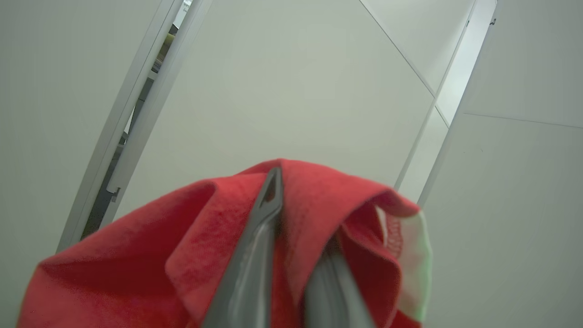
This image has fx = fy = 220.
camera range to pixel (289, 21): 0.569 meters
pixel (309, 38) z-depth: 0.614 meters
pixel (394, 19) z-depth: 0.749 meters
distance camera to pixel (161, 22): 0.429 meters
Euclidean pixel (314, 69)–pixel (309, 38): 0.081 meters
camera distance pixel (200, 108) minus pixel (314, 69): -0.139 meters
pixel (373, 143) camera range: 0.922 meters
